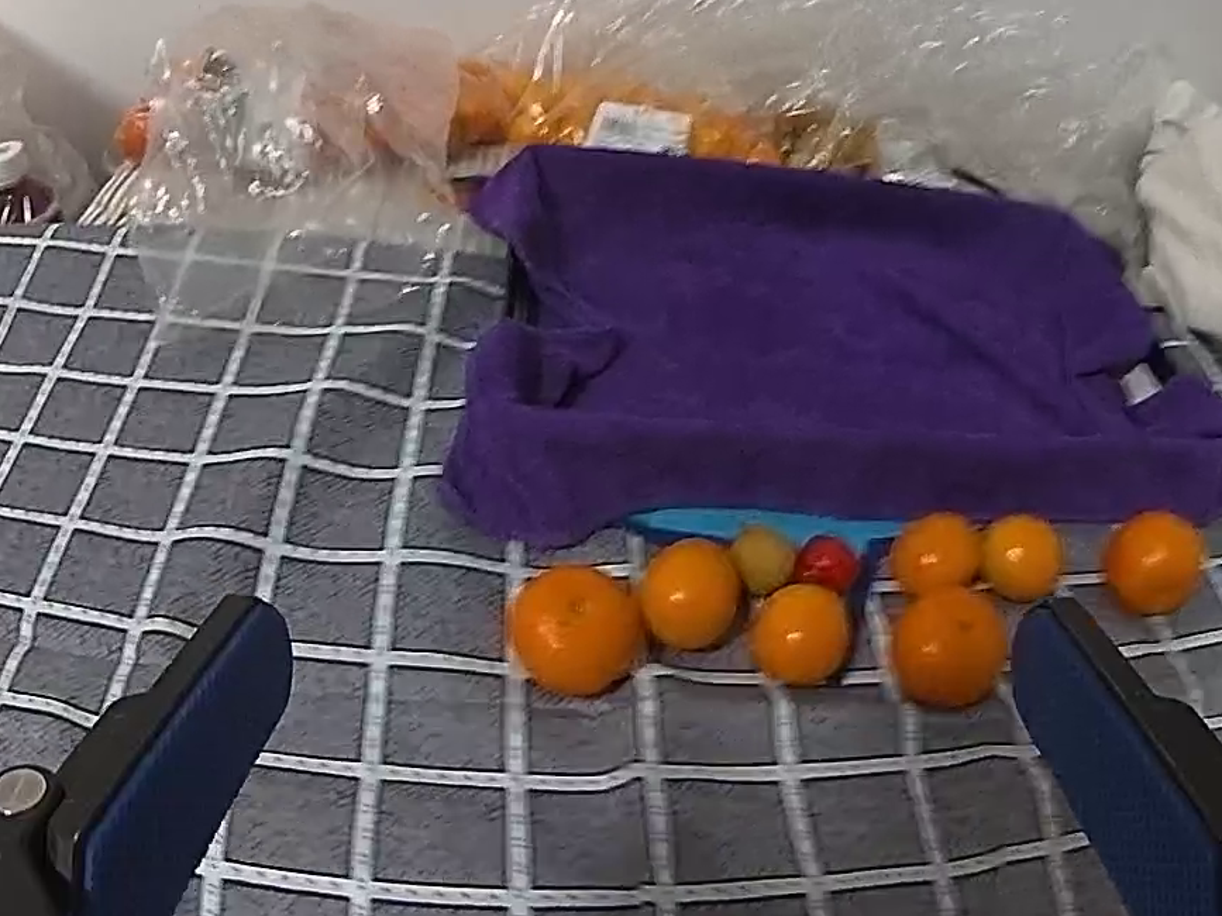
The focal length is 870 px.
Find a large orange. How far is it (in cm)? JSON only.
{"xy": [578, 627], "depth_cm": 24.6}
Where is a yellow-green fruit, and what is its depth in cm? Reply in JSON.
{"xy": [766, 558], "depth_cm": 28.6}
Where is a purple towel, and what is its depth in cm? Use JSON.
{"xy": [735, 336], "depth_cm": 39.6}
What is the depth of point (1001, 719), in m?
0.258
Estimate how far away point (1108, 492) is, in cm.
33.2
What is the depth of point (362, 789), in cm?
21.4
